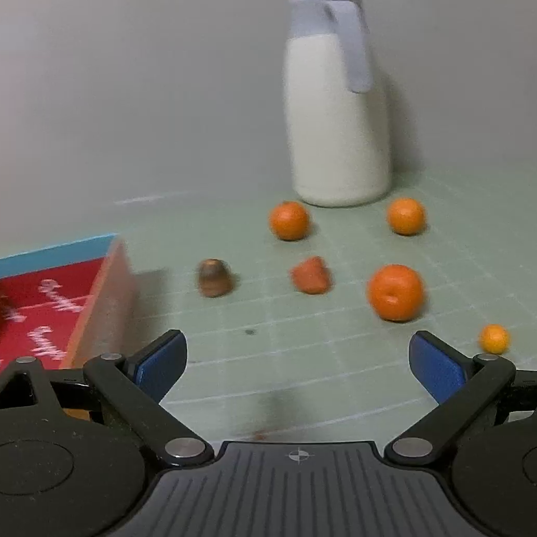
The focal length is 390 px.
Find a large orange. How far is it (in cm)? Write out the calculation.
Position in the image: (396, 292)
Endpoints: (367, 293), (425, 293)
Size in the image = 425 - 367 = 58 px
Physical size: about 4.0 cm
Distance from the camera = focal length * physical size / size in the image = 390 * 4.0 / 58 = 26.9 cm
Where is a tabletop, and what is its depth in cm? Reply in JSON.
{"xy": [533, 216], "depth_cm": 39.1}
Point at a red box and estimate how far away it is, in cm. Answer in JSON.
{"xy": [18, 325], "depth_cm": 29.0}
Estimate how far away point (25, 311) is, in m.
0.31
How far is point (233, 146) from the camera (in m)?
0.55
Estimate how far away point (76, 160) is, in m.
0.52
